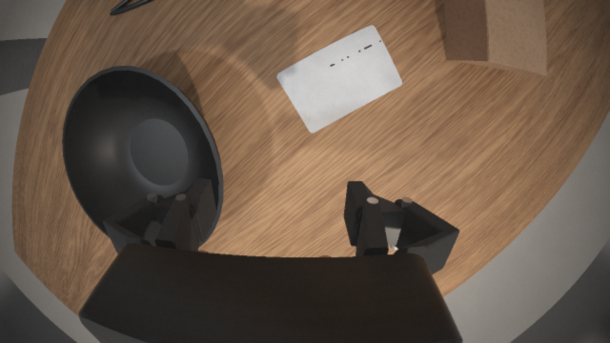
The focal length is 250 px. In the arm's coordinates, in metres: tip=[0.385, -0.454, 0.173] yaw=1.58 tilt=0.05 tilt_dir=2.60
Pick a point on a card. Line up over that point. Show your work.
Card: pixel (340, 78)
Spot straight below the gripper: (284, 146)
Offset right in the image ≈ 0.042 m
Offset up in the image ≈ 0.056 m
Image right, in the arm's axes = (cos(yaw), sin(yaw)) = (cos(1.58), sin(1.58)) = (-0.009, 1.000)
Image up, in the arm's axes = (-sin(yaw), cos(yaw)) = (-1.000, -0.009)
Move = offset right × image right + offset up × image up = 0.042 × (-0.009, 1.000) + 0.056 × (-1.000, -0.009) = (-0.056, 0.041) m
New position = tip + move = (0.385, -0.454) + (-0.056, 0.041) = (0.329, -0.413) m
Length of the move = √((-0.056)² + 0.041²) = 0.069 m
Lined up to begin with (within 0.02 m)? 0.069 ≥ 0.02, so no
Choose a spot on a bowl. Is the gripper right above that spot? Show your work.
Bowl: pixel (135, 143)
Spot straight below the gripper: (284, 146)
Offset right in the image ≈ -0.137 m
Offset up in the image ≈ 0.007 m
Image right, in the arm's axes = (cos(yaw), sin(yaw)) = (cos(1.58), sin(1.58)) = (-0.009, 1.000)
Image up, in the arm's axes = (-sin(yaw), cos(yaw)) = (-1.000, -0.009)
Move = offset right × image right + offset up × image up = -0.137 × (-0.009, 1.000) + 0.007 × (-1.000, -0.009) = (-0.006, -0.137) m
New position = tip + move = (0.385, -0.454) + (-0.006, -0.137) = (0.379, -0.591) m
Length of the move = √((-0.006)² + (-0.137)²) = 0.137 m
Lined up (within 0.02 m)? 0.137 ≥ 0.02, so no
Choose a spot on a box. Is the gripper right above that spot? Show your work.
Box: pixel (498, 34)
Spot straight below the gripper: (284, 146)
Offset right in the image ≈ 0.144 m
Offset up in the image ≈ 0.104 m
Image right, in the arm's axes = (cos(yaw), sin(yaw)) = (cos(1.58), sin(1.58)) = (-0.009, 1.000)
Image up, in the arm's axes = (-sin(yaw), cos(yaw)) = (-1.000, -0.009)
Move = offset right × image right + offset up × image up = 0.144 × (-0.009, 1.000) + 0.104 × (-1.000, -0.009) = (-0.105, 0.143) m
New position = tip + move = (0.385, -0.454) + (-0.105, 0.143) = (0.280, -0.311) m
Length of the move = √((-0.105)² + 0.143²) = 0.177 m
Lined up (within 0.02 m)? 0.177 ≥ 0.02, so no
